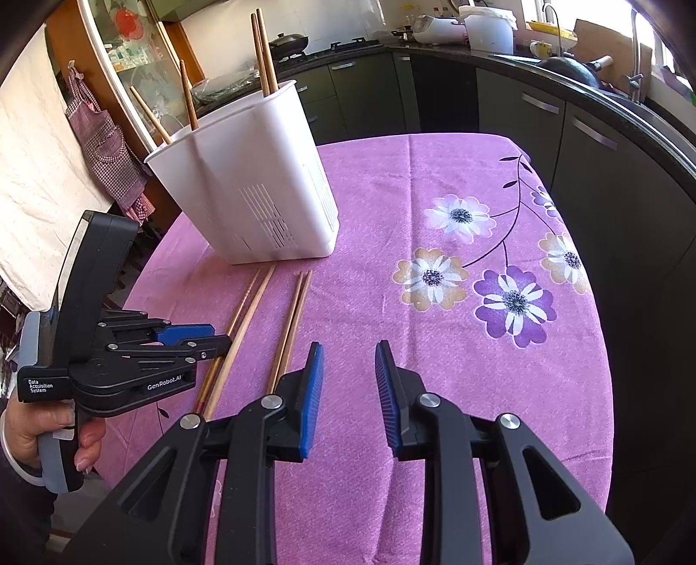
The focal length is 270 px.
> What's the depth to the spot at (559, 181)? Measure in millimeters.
489 millimeters.
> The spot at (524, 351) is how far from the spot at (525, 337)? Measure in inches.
0.5 inches.
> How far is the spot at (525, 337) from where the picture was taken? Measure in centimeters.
16.3 centimeters.
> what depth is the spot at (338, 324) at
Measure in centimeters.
21.2 centimeters.
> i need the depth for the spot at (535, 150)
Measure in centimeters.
53.3 centimeters.
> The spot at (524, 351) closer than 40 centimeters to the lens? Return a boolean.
True
